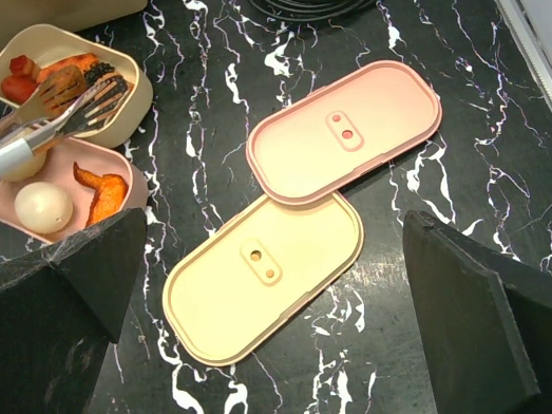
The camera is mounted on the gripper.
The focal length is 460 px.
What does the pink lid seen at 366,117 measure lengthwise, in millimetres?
about 187 millimetres

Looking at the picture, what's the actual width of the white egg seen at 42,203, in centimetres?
about 5.8 centimetres

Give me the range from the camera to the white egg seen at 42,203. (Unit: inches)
about 16.8 inches

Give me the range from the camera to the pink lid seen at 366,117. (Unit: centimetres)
about 44.1 centimetres

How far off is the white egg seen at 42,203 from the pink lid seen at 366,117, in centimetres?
about 31.7 centimetres

